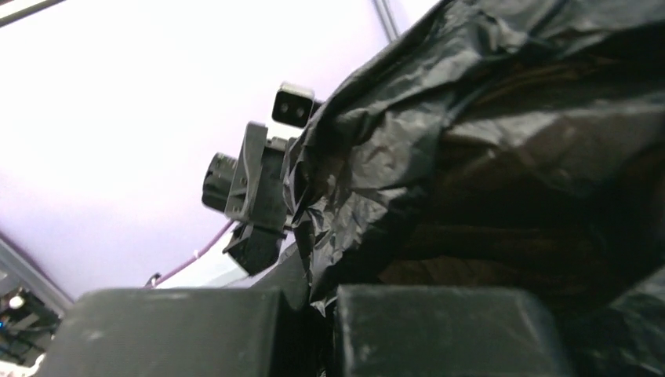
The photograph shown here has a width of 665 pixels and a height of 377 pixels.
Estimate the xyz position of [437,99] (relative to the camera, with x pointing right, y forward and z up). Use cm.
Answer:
(2.3, 7.0, 1.9)

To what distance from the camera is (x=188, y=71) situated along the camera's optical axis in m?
0.731

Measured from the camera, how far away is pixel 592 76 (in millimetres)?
69

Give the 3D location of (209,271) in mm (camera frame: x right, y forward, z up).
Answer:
(-162, 461, -107)

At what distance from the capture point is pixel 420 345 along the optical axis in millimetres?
31

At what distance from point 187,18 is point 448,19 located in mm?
785

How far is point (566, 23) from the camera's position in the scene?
6.8cm

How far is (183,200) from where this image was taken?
782 mm

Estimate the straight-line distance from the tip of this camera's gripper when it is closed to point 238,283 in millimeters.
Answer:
367

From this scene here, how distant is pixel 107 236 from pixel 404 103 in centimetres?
83.1

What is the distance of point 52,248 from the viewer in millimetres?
693

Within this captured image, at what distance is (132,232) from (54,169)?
192 millimetres

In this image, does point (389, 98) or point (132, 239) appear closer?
point (389, 98)

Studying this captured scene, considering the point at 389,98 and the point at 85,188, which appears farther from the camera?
the point at 85,188

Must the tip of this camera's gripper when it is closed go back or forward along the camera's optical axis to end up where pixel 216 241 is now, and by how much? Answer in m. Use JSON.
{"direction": "forward", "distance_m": 0.347}

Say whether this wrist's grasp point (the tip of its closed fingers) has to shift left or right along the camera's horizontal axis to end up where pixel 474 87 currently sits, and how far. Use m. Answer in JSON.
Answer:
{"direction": "right", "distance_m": 0.033}

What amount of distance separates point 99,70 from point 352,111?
0.777m

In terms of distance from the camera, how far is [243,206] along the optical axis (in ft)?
1.073

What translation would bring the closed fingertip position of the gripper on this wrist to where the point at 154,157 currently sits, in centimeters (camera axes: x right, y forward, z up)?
(-37.7, 58.7, 9.5)

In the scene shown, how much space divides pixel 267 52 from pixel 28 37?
1.459 ft

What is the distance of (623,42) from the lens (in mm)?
65

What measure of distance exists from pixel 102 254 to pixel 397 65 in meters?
0.847

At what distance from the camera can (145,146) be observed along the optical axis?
0.725 meters

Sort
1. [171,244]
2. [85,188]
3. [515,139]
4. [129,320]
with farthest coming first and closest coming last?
[171,244] > [85,188] > [515,139] > [129,320]

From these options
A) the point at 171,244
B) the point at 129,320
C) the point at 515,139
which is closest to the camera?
the point at 129,320

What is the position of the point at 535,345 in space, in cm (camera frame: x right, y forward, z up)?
(1.9, 3.1, -1.4)

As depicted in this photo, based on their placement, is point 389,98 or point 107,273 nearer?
point 389,98
